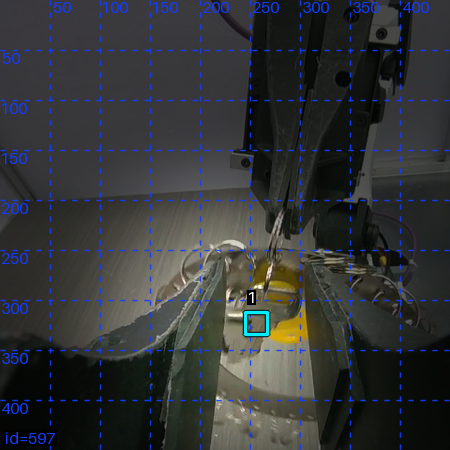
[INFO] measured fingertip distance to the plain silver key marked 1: 3 cm
